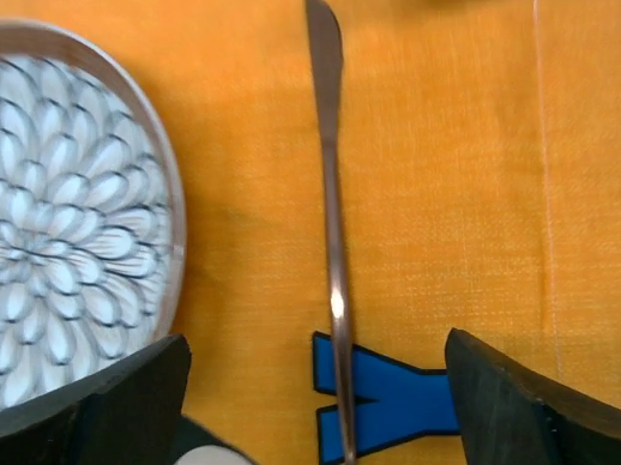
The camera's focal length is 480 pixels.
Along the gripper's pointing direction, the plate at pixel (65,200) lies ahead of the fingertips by ninety-nine millimetres.
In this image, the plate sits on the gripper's left.
